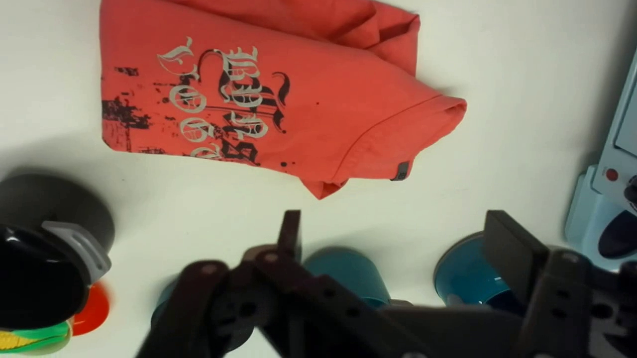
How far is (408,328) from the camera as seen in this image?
0.285ft

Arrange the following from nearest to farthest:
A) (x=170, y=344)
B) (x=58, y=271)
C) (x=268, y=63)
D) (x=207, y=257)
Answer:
(x=170, y=344) < (x=268, y=63) < (x=58, y=271) < (x=207, y=257)

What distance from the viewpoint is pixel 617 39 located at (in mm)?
359

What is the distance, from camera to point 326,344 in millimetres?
85

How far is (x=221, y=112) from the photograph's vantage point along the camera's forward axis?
11.40 inches

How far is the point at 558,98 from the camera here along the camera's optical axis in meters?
0.381

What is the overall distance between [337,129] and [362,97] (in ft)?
0.107

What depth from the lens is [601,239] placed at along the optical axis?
437mm

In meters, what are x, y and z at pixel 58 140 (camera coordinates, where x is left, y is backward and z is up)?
(0.225, -0.315, 0.034)

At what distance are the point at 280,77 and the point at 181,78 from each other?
0.071 m

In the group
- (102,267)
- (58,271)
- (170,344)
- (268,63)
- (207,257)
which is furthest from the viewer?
(207,257)

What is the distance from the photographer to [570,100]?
385 mm

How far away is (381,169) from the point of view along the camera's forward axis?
13.36 inches

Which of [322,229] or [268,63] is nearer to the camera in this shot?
[268,63]

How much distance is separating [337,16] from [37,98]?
0.827 feet

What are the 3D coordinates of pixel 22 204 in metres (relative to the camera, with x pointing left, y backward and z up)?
(0.226, -0.277, -0.018)

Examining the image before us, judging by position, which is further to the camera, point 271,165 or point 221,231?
point 221,231

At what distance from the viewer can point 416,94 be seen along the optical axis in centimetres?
31.0

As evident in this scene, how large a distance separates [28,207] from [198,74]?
0.543 ft

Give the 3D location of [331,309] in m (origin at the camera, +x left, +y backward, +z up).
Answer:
(-0.003, -0.087, -0.031)

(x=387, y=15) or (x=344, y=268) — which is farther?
(x=344, y=268)

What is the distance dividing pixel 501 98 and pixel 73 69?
0.387 metres
